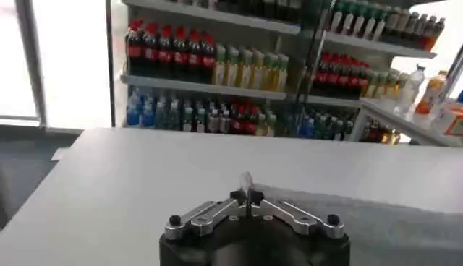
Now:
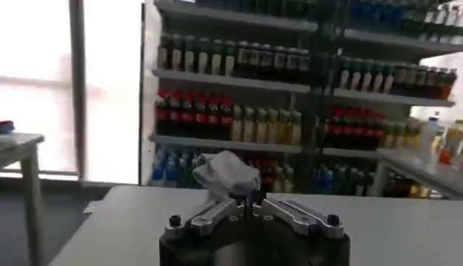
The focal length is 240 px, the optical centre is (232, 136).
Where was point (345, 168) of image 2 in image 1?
[326, 116]
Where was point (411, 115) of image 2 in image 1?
[393, 65]
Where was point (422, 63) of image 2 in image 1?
[414, 9]
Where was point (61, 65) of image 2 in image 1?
out of view
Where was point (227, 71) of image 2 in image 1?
[210, 3]
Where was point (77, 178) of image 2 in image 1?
[39, 123]
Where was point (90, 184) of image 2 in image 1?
[56, 130]
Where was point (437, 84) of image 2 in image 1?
[425, 34]
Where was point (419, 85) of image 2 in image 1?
[408, 33]
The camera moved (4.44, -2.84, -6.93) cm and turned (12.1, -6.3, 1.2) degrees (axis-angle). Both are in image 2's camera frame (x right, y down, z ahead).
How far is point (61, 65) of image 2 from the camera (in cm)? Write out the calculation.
Match in image 1: out of view, so can't triangulate
Depth ≈ 179.0 cm
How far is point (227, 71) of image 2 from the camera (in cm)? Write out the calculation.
Match in image 1: (210, 3)
Lens distortion: small
With the camera's turn undone = (210, 3) rotated by (-12.1, 6.3, -1.2) degrees = (235, 64)
Parallax in x = 235 − 227 = 8 px, too small to triangulate
Depth ≈ 133.5 cm
